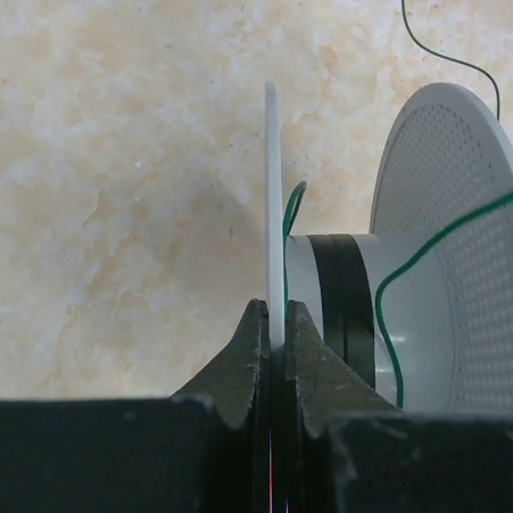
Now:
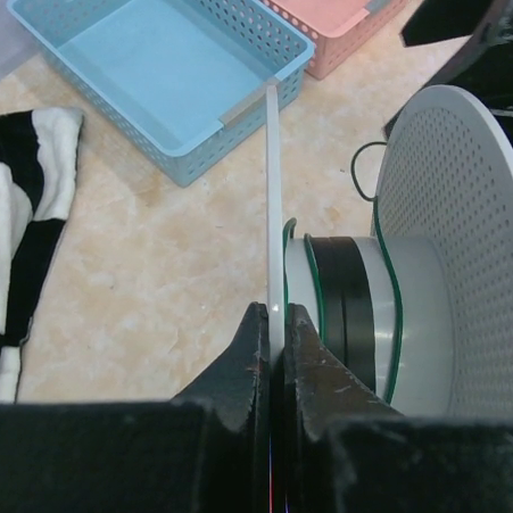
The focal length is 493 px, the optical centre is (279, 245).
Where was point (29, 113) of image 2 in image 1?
out of view
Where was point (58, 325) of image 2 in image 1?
out of view
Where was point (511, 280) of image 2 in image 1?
moved
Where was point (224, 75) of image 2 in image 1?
out of view
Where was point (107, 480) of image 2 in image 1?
on the gripper
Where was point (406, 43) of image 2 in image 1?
out of view
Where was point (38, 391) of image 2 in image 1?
out of view
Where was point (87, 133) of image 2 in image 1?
out of view
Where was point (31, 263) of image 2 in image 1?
out of view
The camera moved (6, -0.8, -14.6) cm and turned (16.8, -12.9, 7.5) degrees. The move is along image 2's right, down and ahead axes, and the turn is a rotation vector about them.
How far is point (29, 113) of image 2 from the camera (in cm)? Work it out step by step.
In image 1: out of view, so can't triangulate
Estimated depth ≈ 56.9 cm
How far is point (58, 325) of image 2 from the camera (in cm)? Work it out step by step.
In image 1: out of view, so can't triangulate
Estimated depth ≈ 49.3 cm
